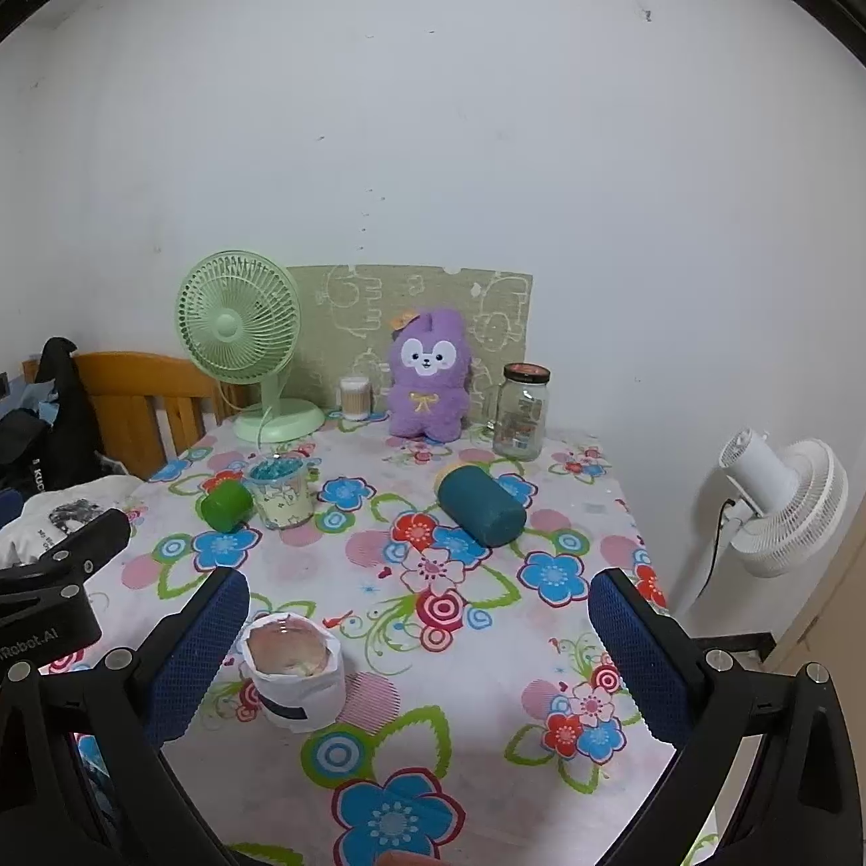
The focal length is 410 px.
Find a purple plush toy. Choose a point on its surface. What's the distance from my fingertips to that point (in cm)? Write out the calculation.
Where the fingertips would meet: at (420, 567), depth ≈ 12.9 cm
Purple plush toy: at (429, 356), depth ≈ 66.1 cm
Forward = object depth − fingertip depth = 66.1 − 12.9 = 53.2 cm
Right of the fingertips ≈ 1.8 cm
Down from the fingertips ≈ -19.9 cm
Total distance = √(forward² + right² + down²) = √(53.2² + 1.8² + (-19.9)²) = 56.8 cm
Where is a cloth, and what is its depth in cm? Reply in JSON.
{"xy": [488, 735], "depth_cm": 24.8}
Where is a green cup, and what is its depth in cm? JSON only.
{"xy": [229, 503], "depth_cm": 44.1}
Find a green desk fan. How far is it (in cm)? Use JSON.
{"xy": [237, 305], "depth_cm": 53.2}
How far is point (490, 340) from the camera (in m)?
0.71
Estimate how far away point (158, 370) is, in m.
0.80
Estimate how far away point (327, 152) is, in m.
0.59
